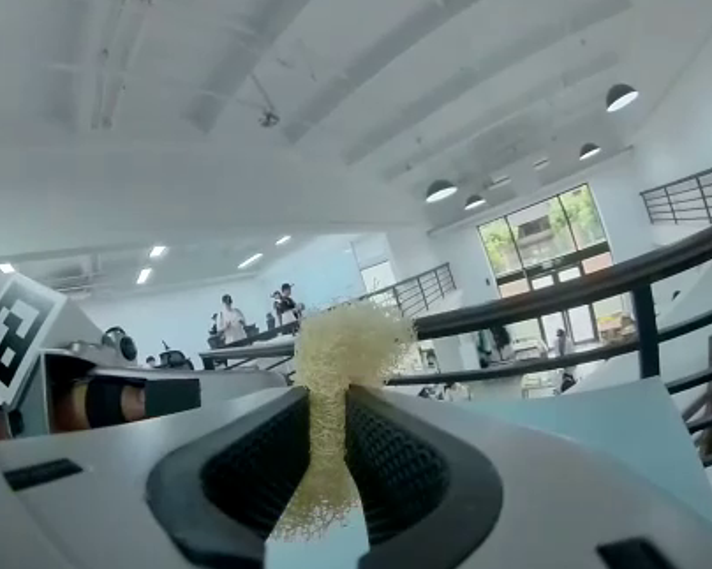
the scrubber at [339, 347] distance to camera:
10 centimeters
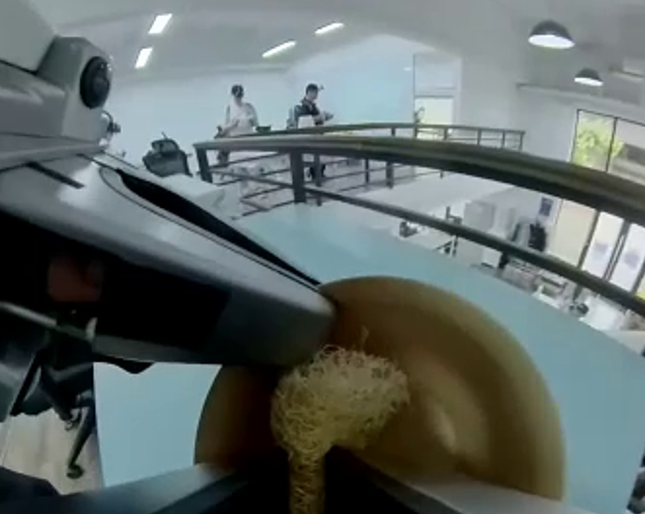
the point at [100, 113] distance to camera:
9 centimeters
